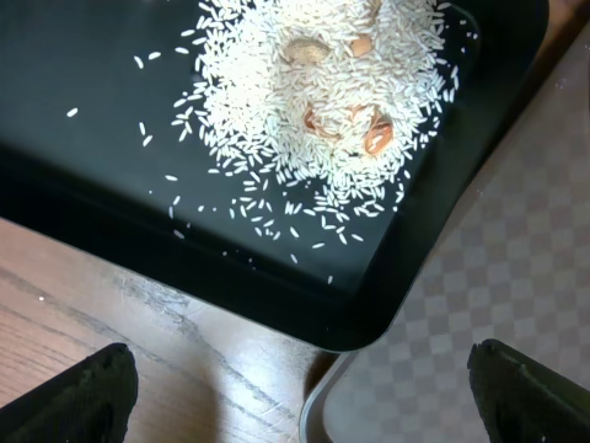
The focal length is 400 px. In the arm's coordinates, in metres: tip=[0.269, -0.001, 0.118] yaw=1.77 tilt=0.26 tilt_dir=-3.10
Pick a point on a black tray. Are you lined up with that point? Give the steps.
Black tray: at (58, 180)
Where the gripper would land: (289, 239)
Gap right in the picture ≈ -0.122 m
Gap up in the picture ≈ 0.032 m
Picture right, in the arm's axes = (cos(yaw), sin(yaw)) = (cos(1.77), sin(1.77)) = (-0.198, 0.980)
Picture up, in the arm's axes = (-sin(yaw), cos(yaw)) = (-0.980, -0.198)
Move = gap right × picture right + gap up × picture up = -0.122 × (-0.198, 0.980) + 0.032 × (-0.980, -0.198) = (-0.007, -0.126) m
Target = tip + move = (0.269, -0.001) + (-0.007, -0.126) = (0.262, -0.127) m
Distance to move = √((-0.007)² + (-0.126)²) = 0.126 m
Lined up (within 0.02 m)? 0.126 ≥ 0.02, so no
